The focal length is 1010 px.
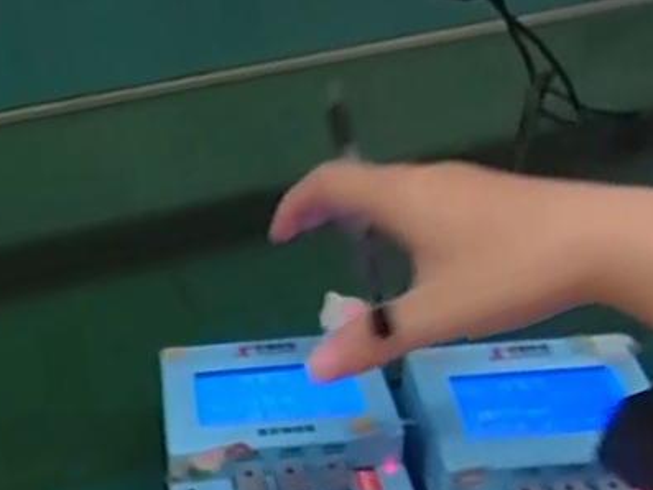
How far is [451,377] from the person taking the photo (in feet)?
1.521

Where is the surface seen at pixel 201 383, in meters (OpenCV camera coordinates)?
(-0.057, 0.064, 0.459)

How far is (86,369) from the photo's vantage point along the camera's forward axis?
2.168 feet

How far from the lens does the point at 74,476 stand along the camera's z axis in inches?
25.22

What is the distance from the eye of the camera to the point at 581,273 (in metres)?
0.341

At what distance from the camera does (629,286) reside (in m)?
0.333

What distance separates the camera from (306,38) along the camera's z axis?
915 mm

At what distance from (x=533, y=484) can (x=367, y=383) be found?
8.2cm

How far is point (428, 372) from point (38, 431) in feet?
1.006

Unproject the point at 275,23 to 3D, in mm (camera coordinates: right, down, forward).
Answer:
(-49, -202, 946)

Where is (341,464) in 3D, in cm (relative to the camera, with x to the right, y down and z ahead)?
(0.6, 9.4, 42.9)

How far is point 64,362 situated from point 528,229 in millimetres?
401

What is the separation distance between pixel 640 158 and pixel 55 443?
0.448 metres

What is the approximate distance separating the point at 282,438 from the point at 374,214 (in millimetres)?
110

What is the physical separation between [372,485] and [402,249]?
112 mm

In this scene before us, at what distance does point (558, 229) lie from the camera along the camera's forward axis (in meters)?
0.348

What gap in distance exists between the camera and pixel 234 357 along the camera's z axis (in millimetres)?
475

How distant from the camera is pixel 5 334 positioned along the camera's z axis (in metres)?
0.661
